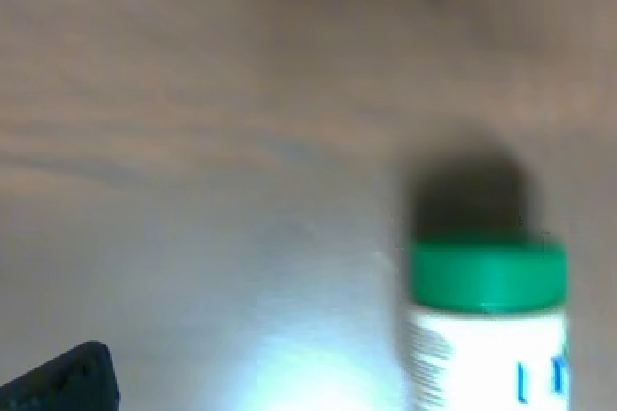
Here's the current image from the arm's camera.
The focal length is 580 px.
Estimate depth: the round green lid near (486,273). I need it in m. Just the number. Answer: 0.208
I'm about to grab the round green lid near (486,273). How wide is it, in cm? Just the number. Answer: 2.6
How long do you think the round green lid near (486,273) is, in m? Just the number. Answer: 0.060
